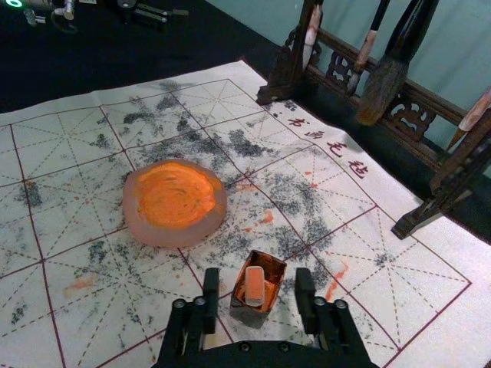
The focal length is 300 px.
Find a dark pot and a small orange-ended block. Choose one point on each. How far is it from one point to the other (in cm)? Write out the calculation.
Dark pot: pixel (250, 316), depth ≈ 22.3 cm
Small orange-ended block: pixel (255, 285), depth ≈ 16.9 cm
Offset across the image ≈ 4.1 cm
Depth offset = 22.3 - 16.9 = 5.4 cm
Total distance = √(offset across the image² + depth offset²) = √(4.1² + 5.4²) = 6.8 cm
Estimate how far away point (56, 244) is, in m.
0.25
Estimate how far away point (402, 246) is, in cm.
27.7
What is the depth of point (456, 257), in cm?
27.1
